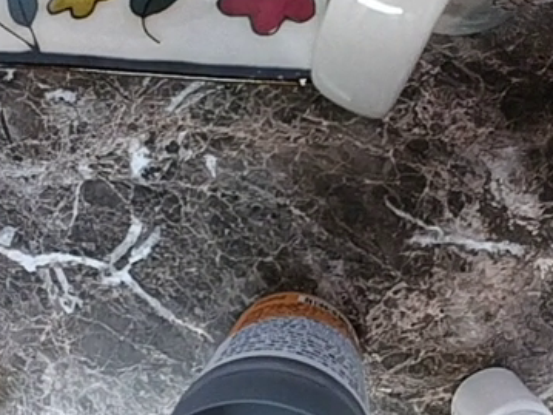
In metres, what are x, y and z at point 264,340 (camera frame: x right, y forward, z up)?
(-0.003, 0.136, -0.035)

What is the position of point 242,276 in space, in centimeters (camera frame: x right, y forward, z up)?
(-1.3, 20.7, -2.7)

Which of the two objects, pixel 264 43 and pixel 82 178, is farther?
pixel 82 178

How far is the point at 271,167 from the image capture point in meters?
0.204

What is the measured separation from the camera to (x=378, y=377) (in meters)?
0.204

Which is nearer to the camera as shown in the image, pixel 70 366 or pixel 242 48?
pixel 242 48

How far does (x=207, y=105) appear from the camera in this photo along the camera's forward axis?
206 millimetres

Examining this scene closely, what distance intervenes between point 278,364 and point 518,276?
124mm

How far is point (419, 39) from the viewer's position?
3.23 inches

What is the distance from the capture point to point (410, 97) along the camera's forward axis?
7.76 inches

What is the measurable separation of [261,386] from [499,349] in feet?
0.437

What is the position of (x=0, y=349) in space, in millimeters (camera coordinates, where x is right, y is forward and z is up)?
(-131, 222, -67)

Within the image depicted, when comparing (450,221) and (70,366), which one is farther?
(70,366)

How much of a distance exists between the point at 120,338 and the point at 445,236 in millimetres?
140

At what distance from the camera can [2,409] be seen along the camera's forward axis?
0.733ft

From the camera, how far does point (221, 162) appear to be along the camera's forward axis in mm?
206

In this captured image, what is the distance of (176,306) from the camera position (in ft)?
0.692

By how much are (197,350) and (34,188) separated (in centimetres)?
9.9

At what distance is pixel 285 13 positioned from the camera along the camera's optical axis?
7.34 inches

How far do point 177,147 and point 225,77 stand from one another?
0.125 ft
